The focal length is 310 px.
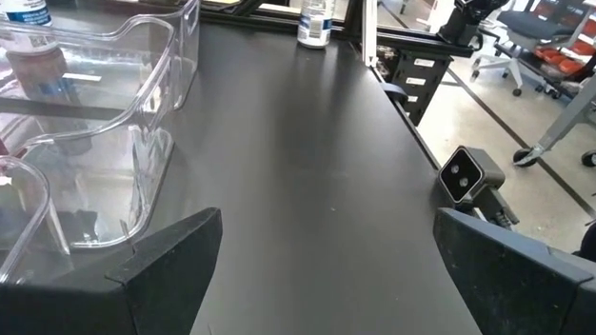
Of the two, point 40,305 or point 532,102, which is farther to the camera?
point 532,102

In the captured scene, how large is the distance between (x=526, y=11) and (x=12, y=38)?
12.386 feet

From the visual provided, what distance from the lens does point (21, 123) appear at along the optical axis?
0.303m

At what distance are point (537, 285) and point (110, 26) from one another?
0.593 metres

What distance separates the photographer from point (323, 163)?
1.084 ft

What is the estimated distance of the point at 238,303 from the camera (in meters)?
0.208

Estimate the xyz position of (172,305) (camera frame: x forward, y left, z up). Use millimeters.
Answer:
(74, 30, -33)

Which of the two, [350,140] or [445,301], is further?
[350,140]

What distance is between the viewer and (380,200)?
301 mm

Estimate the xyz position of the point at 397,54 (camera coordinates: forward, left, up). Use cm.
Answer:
(63.9, -20.7, 23.5)

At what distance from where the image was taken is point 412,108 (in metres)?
0.731

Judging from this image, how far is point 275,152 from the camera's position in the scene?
0.331 metres

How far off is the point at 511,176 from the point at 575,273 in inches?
83.86

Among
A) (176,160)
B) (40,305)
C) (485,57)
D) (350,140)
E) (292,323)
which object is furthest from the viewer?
(485,57)

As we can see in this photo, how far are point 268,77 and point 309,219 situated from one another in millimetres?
261

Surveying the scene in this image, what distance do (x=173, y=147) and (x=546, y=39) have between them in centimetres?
342.5

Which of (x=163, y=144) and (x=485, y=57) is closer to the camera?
(x=163, y=144)

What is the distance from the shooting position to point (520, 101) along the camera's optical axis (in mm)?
2647

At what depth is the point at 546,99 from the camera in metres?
2.755

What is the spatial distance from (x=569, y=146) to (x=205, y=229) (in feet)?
9.682

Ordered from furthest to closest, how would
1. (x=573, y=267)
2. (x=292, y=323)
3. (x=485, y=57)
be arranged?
(x=485, y=57) → (x=292, y=323) → (x=573, y=267)

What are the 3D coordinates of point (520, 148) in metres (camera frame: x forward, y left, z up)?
(2.056, -1.512, 0.126)

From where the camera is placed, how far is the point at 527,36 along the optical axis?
2680 millimetres
